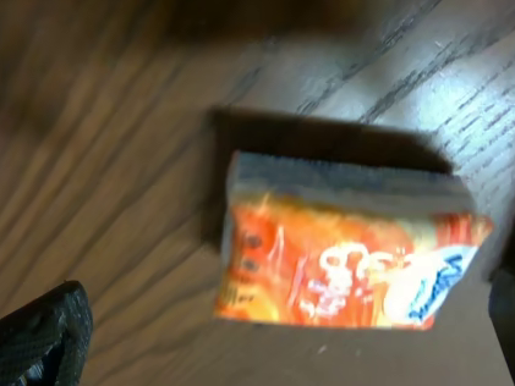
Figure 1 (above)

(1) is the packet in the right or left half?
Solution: right
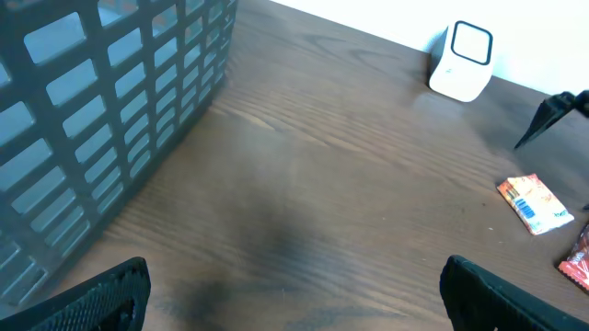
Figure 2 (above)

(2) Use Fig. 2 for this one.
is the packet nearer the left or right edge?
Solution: right
